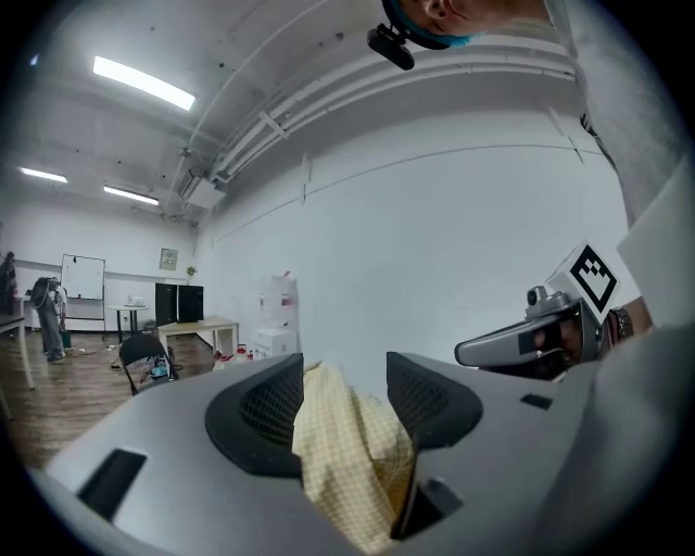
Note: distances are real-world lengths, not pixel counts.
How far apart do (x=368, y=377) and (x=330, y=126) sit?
99.67 inches

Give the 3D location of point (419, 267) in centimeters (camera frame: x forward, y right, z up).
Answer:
(99.3, 45.0, 5.3)

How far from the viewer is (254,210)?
199.8 cm

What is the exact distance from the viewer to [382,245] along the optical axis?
1.12 metres

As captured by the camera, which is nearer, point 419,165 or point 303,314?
point 419,165

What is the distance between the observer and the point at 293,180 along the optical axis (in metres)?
1.66

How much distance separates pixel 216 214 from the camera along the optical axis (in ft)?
9.27

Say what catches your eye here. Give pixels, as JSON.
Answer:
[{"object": "checked yellow clothing", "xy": [348, 457]}]

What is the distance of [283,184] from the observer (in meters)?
1.74

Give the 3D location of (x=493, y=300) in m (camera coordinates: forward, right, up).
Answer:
(0.765, 0.836, -0.140)

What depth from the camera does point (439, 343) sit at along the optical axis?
892mm

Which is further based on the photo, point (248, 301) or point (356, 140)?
point (248, 301)

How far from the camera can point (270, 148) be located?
6.797ft

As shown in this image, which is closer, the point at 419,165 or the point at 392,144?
the point at 419,165

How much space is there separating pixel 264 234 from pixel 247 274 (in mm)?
576

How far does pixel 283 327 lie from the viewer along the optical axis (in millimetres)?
1358

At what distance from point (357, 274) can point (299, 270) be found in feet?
1.93

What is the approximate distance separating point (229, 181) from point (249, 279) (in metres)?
1.94
